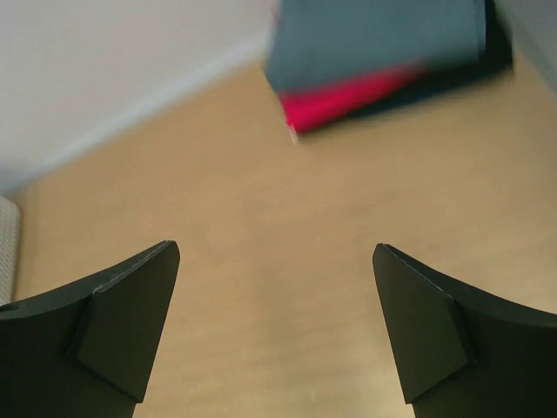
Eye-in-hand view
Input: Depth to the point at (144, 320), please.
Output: 11.3 centimetres
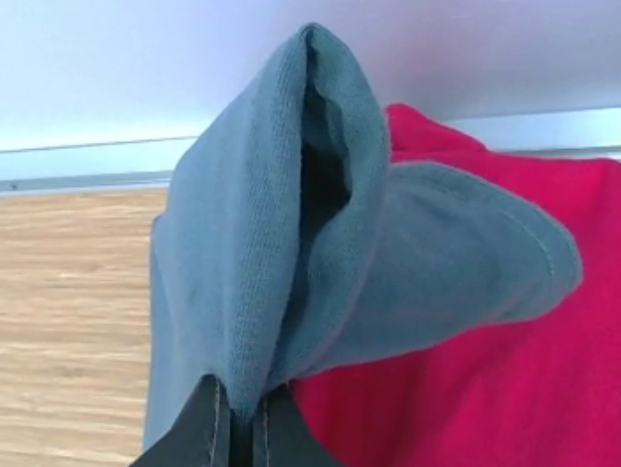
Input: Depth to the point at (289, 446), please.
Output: 9.6 centimetres
